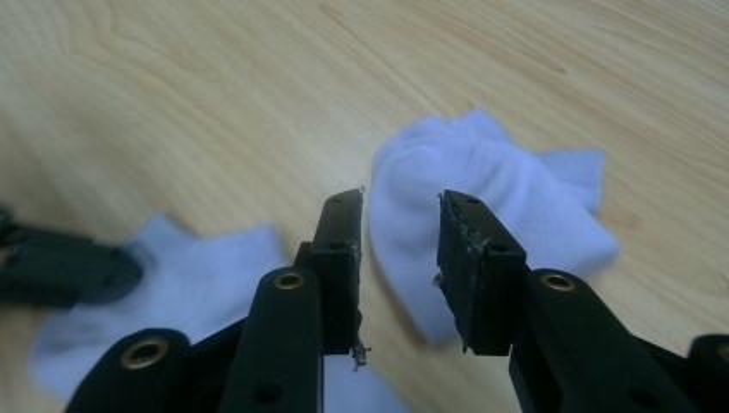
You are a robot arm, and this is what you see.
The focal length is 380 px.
The distance between the lens and the point at (x=643, y=160) is 18.5 centimetres.
The distance between the lens and the point at (x=612, y=124) is 19.5 centimetres.
The distance between the lens and the point at (x=257, y=240) is 15.2 centimetres.
The distance between the lens and the point at (x=385, y=224) is 15.8 centimetres.
The distance between the lens and the point at (x=312, y=312) is 6.1 centimetres.
